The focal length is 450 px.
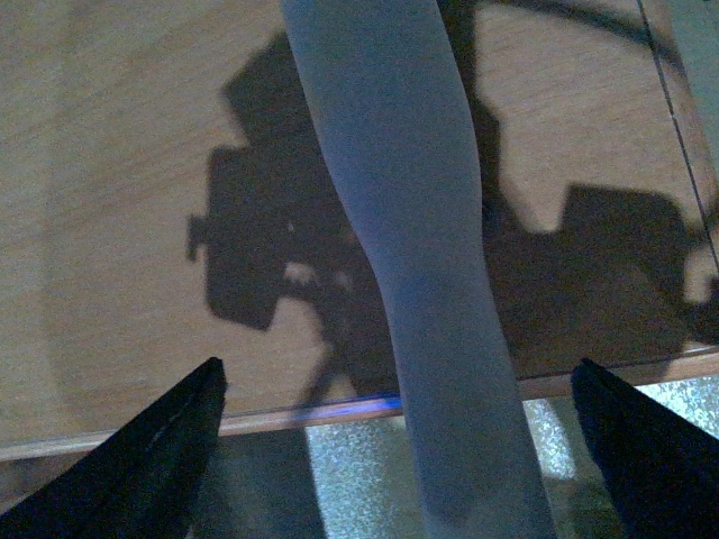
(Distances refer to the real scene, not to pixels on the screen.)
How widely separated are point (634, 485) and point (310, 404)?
0.104 meters

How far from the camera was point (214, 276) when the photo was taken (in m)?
0.176

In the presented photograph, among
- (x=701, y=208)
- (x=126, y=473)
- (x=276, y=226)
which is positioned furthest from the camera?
(x=276, y=226)

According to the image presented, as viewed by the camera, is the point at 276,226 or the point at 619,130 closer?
the point at 619,130

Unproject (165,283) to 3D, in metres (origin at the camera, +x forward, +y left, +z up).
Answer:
(0.185, 0.081, -0.004)

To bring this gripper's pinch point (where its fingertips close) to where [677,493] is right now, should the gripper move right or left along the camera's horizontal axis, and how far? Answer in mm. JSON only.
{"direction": "right", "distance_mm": 44}

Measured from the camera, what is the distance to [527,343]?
5.32 inches

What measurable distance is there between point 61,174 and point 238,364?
0.128m

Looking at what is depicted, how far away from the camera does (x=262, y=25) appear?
6.71 inches

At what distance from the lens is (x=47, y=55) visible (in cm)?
21.1

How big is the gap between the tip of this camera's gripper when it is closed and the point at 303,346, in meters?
0.068

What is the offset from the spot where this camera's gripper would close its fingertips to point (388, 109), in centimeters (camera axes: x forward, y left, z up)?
(0.7, 0.1, 6.2)

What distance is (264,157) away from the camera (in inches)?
6.64

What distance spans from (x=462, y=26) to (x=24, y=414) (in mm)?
255

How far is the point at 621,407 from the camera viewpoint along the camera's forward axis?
83 mm

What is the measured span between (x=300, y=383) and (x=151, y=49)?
0.154 m

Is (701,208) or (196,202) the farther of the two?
(196,202)

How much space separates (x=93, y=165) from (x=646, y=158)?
0.215m

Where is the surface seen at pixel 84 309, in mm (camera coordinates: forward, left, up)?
(200, 124, -16)

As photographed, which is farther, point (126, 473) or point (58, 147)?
point (58, 147)

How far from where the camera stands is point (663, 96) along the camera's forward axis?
12.3 cm

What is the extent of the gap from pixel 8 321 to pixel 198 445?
0.192 metres

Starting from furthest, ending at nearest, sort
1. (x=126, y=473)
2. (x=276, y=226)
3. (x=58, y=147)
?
(x=58, y=147), (x=276, y=226), (x=126, y=473)

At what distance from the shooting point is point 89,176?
0.201 meters

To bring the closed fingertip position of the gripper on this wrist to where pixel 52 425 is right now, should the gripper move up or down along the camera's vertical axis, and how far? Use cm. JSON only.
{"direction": "down", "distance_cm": 4.8}

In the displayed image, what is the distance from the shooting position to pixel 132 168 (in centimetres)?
19.2

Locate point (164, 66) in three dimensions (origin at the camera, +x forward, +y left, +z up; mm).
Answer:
(186, 82, 87)
